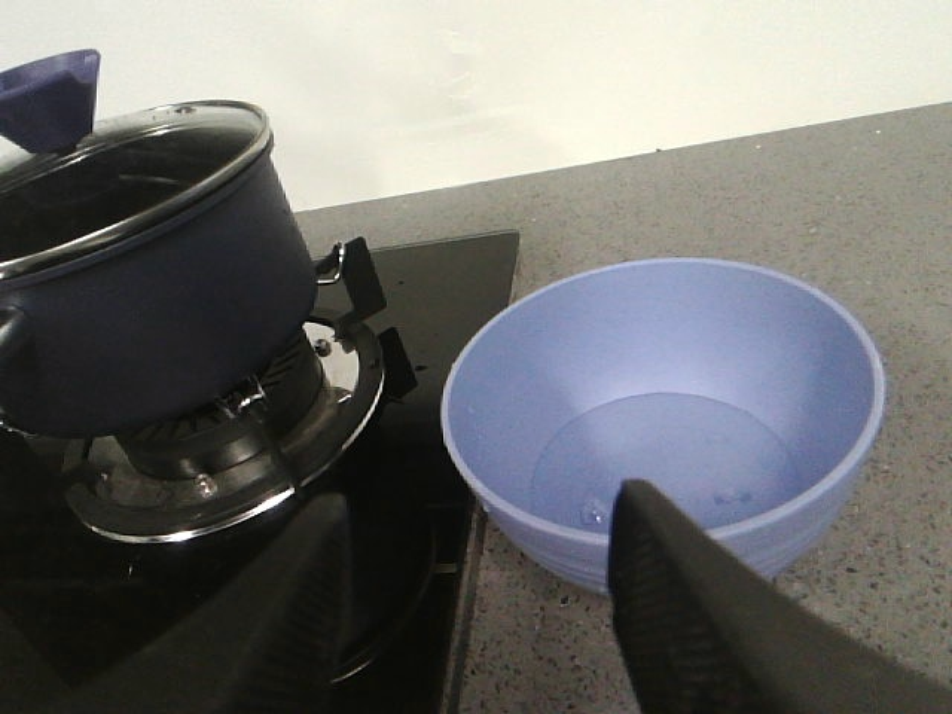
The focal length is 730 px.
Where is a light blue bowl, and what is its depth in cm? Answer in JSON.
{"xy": [716, 380], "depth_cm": 32.1}
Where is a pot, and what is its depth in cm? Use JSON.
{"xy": [156, 271], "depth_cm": 27.1}
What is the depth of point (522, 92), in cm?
56.1
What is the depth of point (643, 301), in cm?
32.2
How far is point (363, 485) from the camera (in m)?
0.345
